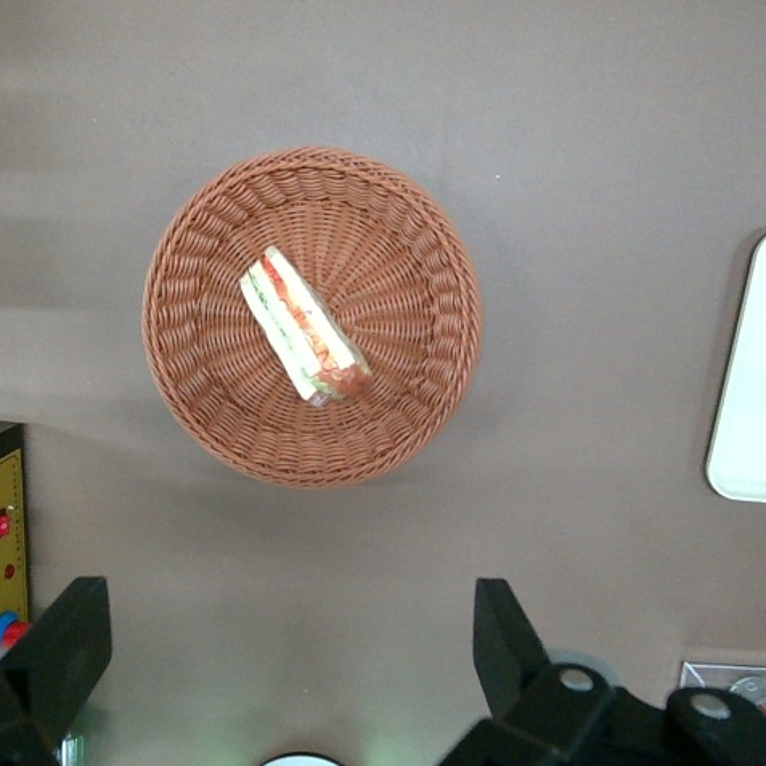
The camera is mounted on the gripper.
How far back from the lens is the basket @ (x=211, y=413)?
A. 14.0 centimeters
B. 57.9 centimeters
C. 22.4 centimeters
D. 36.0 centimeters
B. 57.9 centimeters
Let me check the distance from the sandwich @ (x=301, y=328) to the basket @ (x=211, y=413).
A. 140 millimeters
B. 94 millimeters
A. 140 millimeters
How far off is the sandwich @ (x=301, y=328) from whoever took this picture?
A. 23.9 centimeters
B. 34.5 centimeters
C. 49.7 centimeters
C. 49.7 centimeters
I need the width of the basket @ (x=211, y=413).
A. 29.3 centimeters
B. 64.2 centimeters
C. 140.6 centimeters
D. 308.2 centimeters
A. 29.3 centimeters
